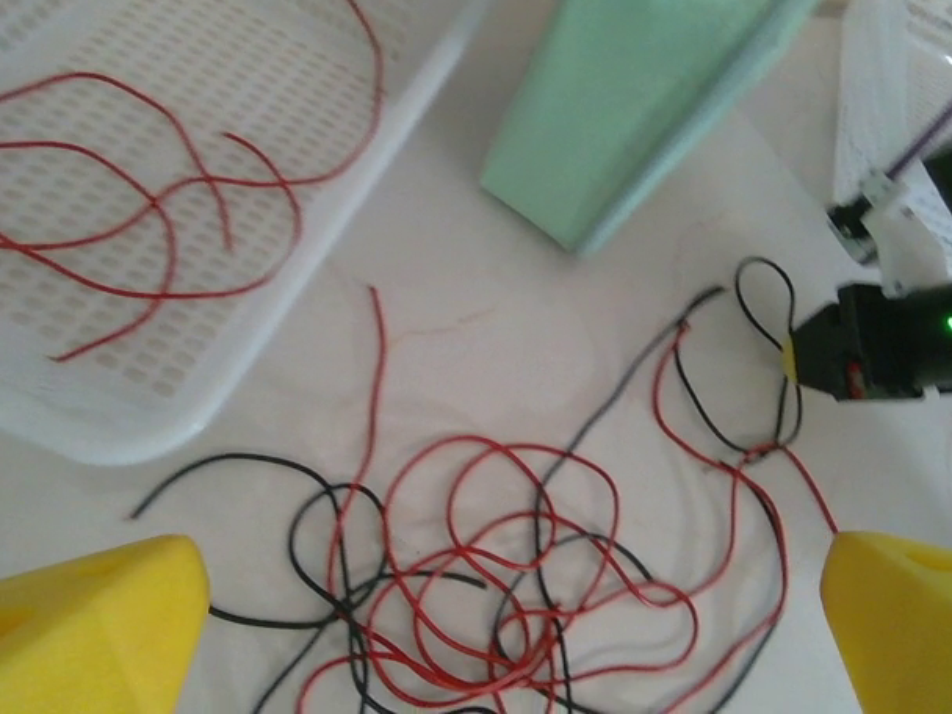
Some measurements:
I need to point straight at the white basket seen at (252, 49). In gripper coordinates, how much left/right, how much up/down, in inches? left: 6.8 inches, up: 2.7 inches
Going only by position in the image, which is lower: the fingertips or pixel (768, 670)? pixel (768, 670)
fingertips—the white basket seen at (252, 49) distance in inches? ~16.8 inches
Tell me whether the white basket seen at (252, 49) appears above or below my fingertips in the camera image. above
